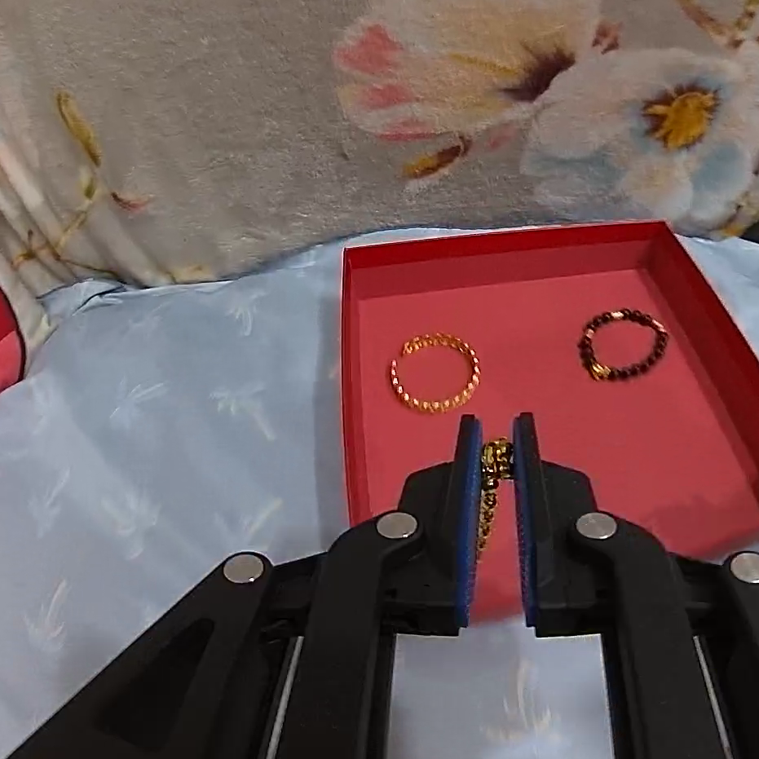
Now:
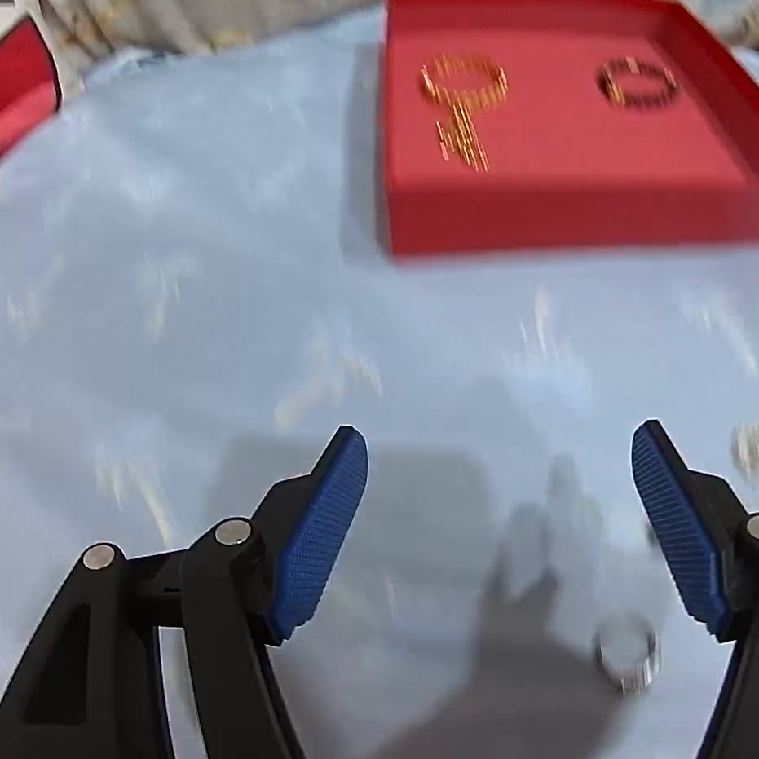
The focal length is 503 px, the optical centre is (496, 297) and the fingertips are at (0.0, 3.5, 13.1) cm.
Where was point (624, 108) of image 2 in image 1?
[608, 380]
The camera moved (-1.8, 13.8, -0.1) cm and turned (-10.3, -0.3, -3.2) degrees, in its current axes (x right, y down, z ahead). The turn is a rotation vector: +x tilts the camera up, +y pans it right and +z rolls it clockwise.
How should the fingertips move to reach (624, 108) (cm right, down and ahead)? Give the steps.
Match in image 1: (608, 380)
Lens distortion: too large to triangulate
Depth by eye ≈ 32.3 cm
Right of the camera ≈ 8.9 cm
Down from the camera ≈ -13.1 cm
Offset = (right, down, depth) − fingertips = (8.9, -13.1, 32.3) − (0.0, 3.5, 13.1) = (8.9, -16.6, 19.2) cm
Would the fingertips close on that exact spot? no
